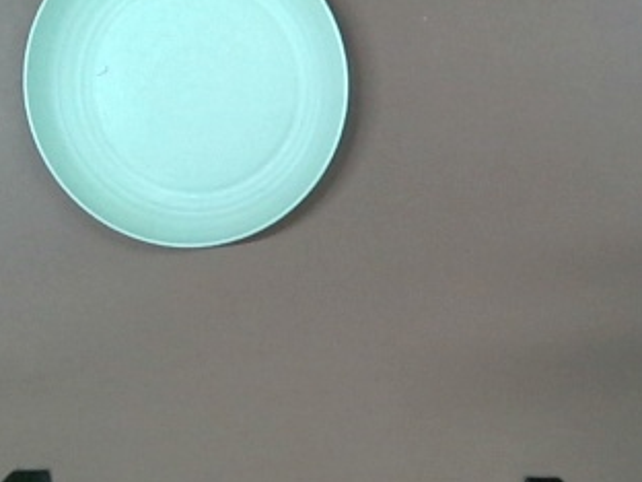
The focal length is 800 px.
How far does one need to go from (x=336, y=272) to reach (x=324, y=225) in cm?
3.6

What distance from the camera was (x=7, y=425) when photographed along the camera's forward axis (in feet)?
2.050

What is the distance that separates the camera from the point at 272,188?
22.48 inches

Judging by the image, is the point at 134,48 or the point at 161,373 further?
the point at 161,373

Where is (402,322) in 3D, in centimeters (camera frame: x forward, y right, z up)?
(59.4, 6.1, -6.0)

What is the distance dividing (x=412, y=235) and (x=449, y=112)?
0.094 metres

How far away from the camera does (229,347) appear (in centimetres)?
60.5

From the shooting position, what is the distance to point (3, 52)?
57.9cm

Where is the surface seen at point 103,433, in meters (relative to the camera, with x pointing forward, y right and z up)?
(0.621, -0.166, -0.146)

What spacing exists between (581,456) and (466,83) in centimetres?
29.3

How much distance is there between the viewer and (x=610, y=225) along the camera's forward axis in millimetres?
574

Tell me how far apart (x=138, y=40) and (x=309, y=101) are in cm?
13.0

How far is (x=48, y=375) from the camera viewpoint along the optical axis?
2.023ft

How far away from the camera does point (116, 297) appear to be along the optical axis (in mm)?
604

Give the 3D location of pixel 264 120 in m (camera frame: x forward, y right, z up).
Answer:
(0.571, -0.040, 0.087)

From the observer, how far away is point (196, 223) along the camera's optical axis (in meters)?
0.578

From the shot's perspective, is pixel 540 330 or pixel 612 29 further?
pixel 540 330

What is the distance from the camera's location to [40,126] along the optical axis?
56.3 cm

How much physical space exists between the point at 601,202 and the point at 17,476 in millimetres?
504

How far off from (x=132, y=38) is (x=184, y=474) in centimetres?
33.0
